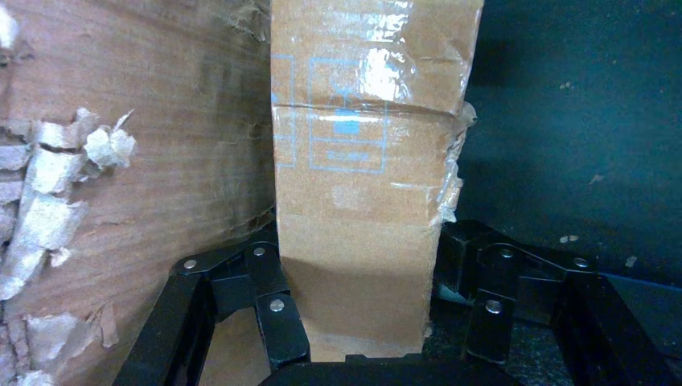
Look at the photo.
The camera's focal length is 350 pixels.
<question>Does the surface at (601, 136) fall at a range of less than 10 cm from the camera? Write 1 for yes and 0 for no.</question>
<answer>0</answer>
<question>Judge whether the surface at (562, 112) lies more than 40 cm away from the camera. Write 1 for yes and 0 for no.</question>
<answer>0</answer>
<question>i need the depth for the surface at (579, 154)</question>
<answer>241 mm.</answer>
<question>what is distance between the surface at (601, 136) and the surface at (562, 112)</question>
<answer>Estimated: 30 mm.</answer>
